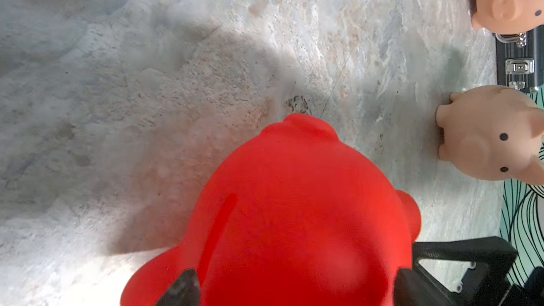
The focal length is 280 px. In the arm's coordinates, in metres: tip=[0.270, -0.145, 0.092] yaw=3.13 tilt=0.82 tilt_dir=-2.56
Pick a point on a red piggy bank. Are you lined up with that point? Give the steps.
Red piggy bank: at (303, 230)
Spot straight below the gripper: (296, 278)
Offset right in the image ≈ 0.000 m
Offset up in the image ≈ 0.017 m
Image right, in the arm's axes = (cos(yaw), sin(yaw)) = (cos(3.13), sin(3.13)) = (-1.000, 0.012)
Image up, in the arm's axes = (-sin(yaw), cos(yaw)) = (-0.012, -1.000)
Move = offset right × image right + offset up × image up = 0.000 × (-1.000, 0.012) + 0.017 × (-0.012, -1.000) = (0.000, -0.017) m
New position = tip + move = (0.270, -0.145) + (0.000, -0.017) = (0.270, -0.162) m
Length of the move = √(0.000² + (-0.017)²) = 0.017 m
Lined up (within 0.02 m)? 0.017 < 0.02, so yes
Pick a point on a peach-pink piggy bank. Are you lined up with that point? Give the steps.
Peach-pink piggy bank: at (494, 125)
Spot straight below the gripper: (296, 278)
Offset right in the image ≈ 0.308 m
Offset up in the image ≈ 0.032 m
Image right, in the arm's axes = (cos(yaw), sin(yaw)) = (cos(3.13), sin(3.13)) = (-1.000, 0.012)
Image up, in the arm's axes = (-sin(yaw), cos(yaw)) = (-0.012, -1.000)
Move = offset right × image right + offset up × image up = 0.308 × (-1.000, 0.012) + 0.032 × (-0.012, -1.000) = (-0.308, -0.028) m
New position = tip + move = (0.270, -0.145) + (-0.308, -0.028) = (-0.038, -0.173) m
Length of the move = √((-0.308)² + (-0.028)²) = 0.309 m
Lined up (within 0.02 m)? 0.309 ≥ 0.02, so no
